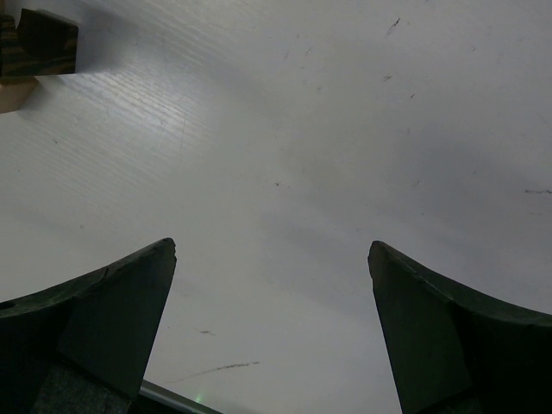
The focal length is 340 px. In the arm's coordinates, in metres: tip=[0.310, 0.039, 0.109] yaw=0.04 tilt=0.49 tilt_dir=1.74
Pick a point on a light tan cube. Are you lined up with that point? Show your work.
Light tan cube: at (15, 90)
Spot straight below the gripper: (286, 179)
Offset right in the image ~ -0.172 m
Offset up in the image ~ 0.062 m
Image right, in the arm's axes = (cos(yaw), sin(yaw)) = (cos(0.04), sin(0.04)) = (0.999, 0.040)
Image up, in the arm's axes = (-sin(yaw), cos(yaw)) = (-0.040, 0.999)
Move = offset right * image right + offset up * image up = -0.172 * (0.999, 0.040) + 0.062 * (-0.040, 0.999) = (-0.174, 0.055) m
Target = tip + move = (0.310, 0.039) + (-0.174, 0.055) = (0.136, 0.094) m
Length of the move = sqrt((-0.174)**2 + 0.055**2) = 0.182 m
Lined up (within 0.02 m)? 0.182 >= 0.02, so no
